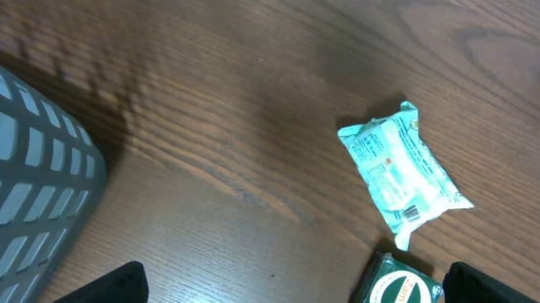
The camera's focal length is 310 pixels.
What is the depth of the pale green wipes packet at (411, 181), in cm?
27.4
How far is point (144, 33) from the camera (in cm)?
30.5
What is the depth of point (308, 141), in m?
0.31
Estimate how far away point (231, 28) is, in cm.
31.5
